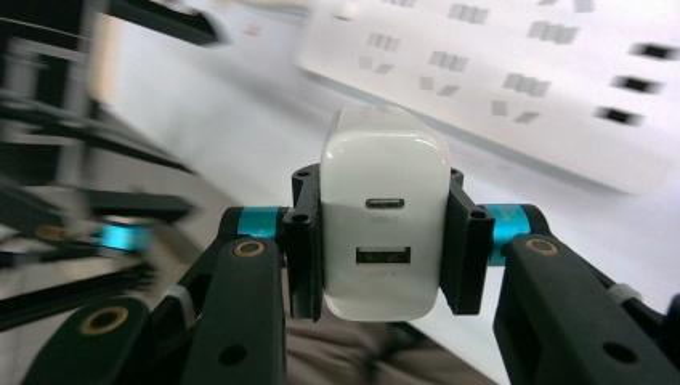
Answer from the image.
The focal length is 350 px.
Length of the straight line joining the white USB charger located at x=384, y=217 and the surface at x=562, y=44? 13.4 cm
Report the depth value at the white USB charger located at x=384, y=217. 9.4 cm
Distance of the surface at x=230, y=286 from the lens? 6.3 cm
